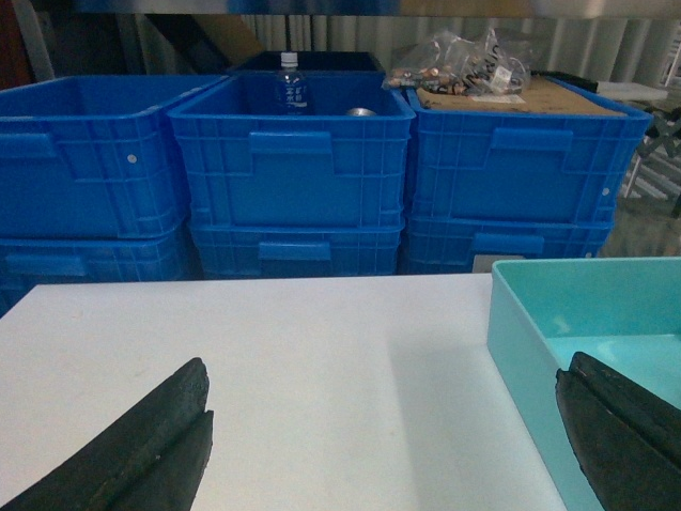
Between point column 271, row 176 and point column 422, row 335, the lens is nearest to point column 422, row 335.
Between point column 489, row 31 and point column 70, row 185, the one more in the foreground is point column 70, row 185.
The camera is separated from point column 431, row 166 by 61.7cm.
Taking depth into account, point column 422, row 335 and point column 431, row 166 are 25.4cm apart.
